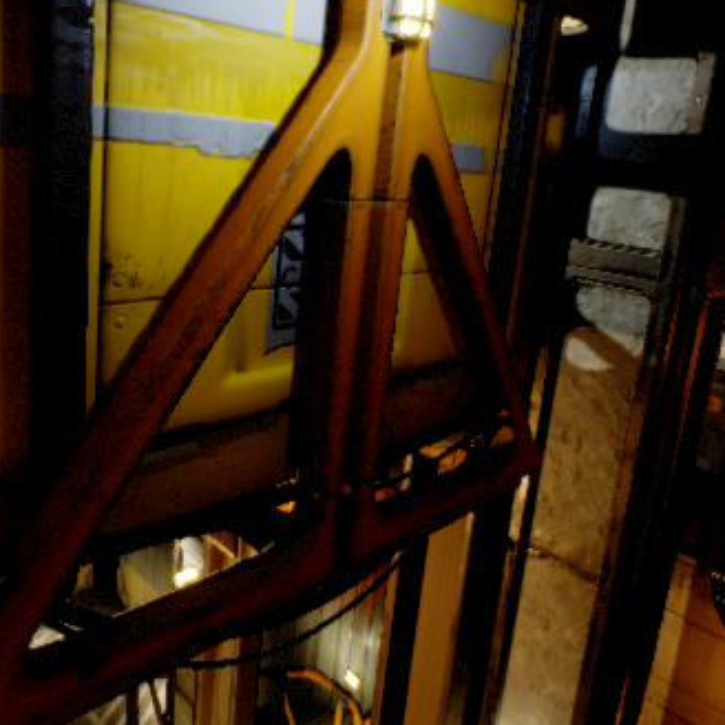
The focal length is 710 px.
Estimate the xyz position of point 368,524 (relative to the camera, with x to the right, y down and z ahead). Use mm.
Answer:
(4, 494, 2280)

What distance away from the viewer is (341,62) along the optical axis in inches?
67.5

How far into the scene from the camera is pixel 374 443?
2187 mm

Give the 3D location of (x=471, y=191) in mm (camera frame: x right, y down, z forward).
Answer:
(375, -612, 2494)

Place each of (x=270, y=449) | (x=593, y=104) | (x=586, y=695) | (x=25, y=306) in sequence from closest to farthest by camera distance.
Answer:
(x=25, y=306) → (x=270, y=449) → (x=593, y=104) → (x=586, y=695)

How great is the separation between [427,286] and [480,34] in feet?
2.79

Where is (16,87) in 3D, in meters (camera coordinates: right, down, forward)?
(-0.67, -0.53, 1.25)

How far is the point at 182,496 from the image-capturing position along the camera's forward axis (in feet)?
6.15

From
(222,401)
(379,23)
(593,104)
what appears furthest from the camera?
(593,104)

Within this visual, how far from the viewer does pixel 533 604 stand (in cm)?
403

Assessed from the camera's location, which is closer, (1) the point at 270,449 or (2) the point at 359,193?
(2) the point at 359,193

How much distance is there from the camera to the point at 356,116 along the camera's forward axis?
1.74m

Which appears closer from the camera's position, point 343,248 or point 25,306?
point 25,306

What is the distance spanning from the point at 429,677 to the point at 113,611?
9631 millimetres

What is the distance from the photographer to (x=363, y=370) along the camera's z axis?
81.9 inches

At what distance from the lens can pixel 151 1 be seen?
140cm

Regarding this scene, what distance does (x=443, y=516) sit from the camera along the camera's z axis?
262 cm

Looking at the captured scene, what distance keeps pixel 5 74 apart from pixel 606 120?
9.25 feet

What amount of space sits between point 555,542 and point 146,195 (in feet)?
10.00

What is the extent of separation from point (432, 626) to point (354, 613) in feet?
15.1

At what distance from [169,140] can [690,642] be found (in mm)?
6200

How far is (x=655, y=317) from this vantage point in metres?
3.29

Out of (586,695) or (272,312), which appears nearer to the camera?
(272,312)
